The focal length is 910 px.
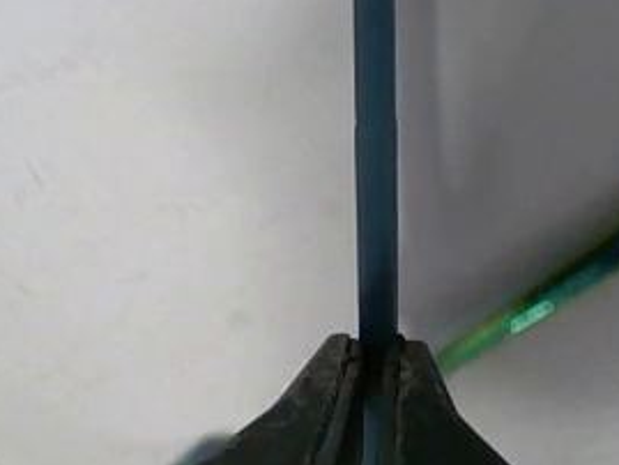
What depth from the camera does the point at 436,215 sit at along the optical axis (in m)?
0.146

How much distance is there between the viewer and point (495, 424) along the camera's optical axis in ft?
0.593

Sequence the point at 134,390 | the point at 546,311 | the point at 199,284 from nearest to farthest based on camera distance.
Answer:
the point at 546,311
the point at 199,284
the point at 134,390

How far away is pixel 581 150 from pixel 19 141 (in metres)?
0.097

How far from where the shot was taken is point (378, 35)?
0.393ft

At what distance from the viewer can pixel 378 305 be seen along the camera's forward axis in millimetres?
143

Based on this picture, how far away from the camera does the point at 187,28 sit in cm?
13.5

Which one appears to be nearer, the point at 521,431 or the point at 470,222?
the point at 470,222

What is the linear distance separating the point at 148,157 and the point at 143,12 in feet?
0.095

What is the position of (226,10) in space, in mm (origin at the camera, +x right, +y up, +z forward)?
(-11, 31, 131)

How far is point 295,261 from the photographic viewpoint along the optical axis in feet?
0.539

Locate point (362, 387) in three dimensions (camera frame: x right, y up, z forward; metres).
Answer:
(0.008, -0.024, 0.138)

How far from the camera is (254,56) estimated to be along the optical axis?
135mm

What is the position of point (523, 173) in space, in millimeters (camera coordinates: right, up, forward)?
(32, 9, 134)

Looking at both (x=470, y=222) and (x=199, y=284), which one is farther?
(x=199, y=284)

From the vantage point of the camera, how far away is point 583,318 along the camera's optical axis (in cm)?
15.2

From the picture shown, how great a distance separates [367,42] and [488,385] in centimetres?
8.0

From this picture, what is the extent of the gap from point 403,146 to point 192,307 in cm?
6.5

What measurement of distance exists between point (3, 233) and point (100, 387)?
0.050 meters

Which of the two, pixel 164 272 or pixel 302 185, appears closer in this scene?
pixel 302 185

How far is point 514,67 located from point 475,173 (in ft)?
0.067

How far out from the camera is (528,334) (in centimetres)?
15.9

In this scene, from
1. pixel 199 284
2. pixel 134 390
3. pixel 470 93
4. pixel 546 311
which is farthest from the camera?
pixel 134 390
